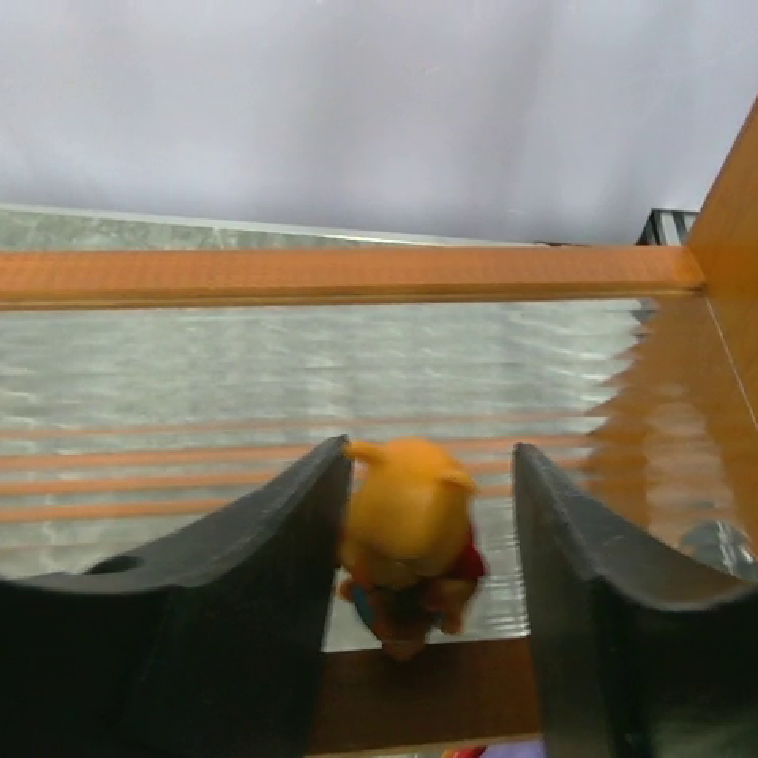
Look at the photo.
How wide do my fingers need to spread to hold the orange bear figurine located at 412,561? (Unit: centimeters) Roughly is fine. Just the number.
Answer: 3
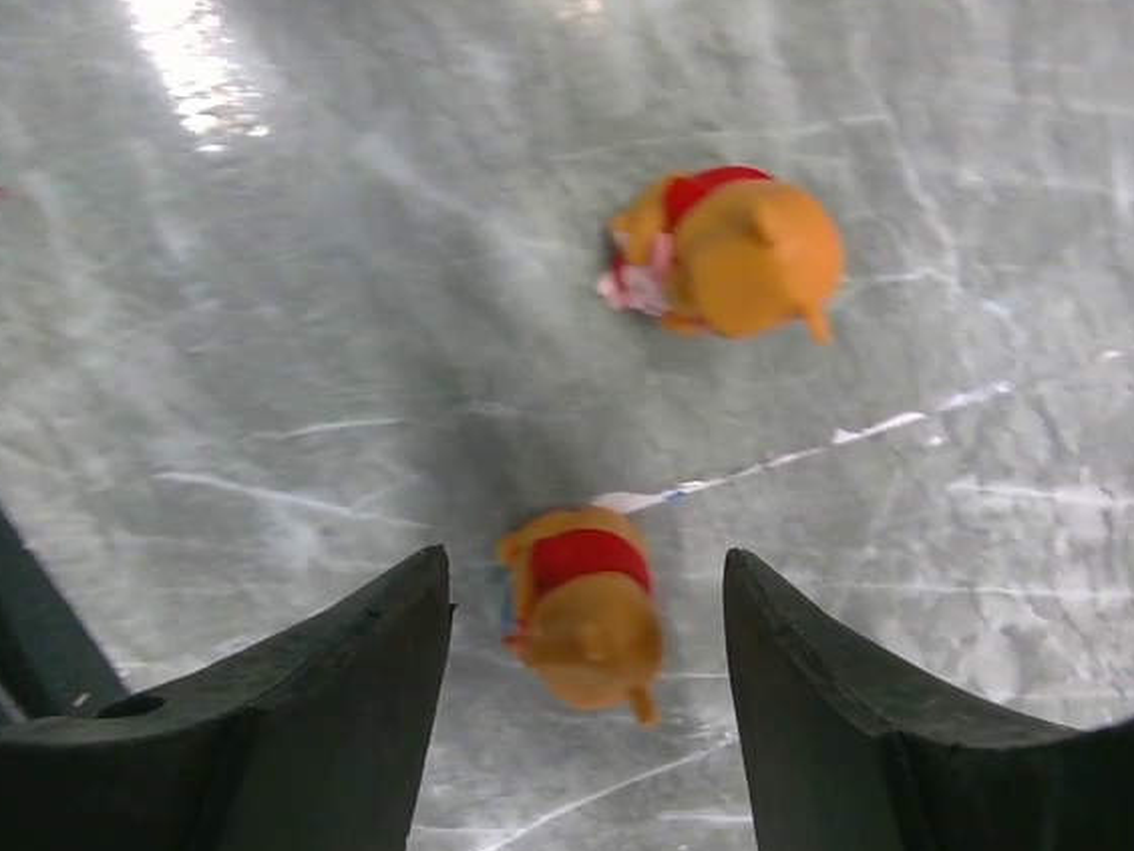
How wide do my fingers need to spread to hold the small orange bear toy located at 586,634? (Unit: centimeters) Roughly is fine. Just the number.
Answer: 3
